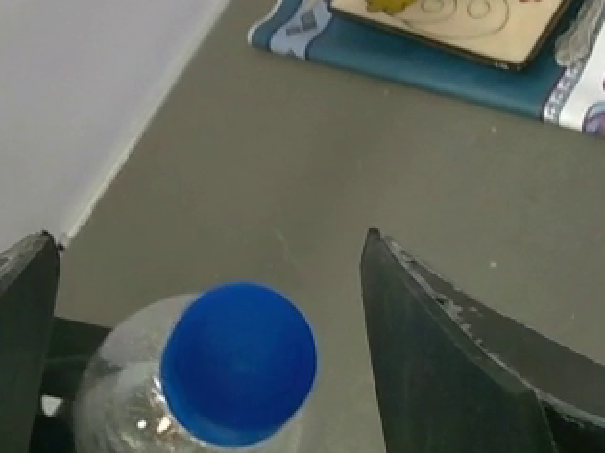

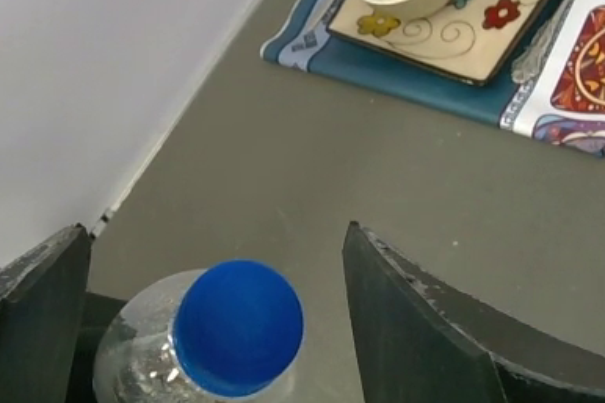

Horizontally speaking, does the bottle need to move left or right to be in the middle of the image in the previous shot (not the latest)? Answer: Right
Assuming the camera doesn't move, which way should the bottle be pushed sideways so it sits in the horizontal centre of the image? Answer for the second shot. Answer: Right
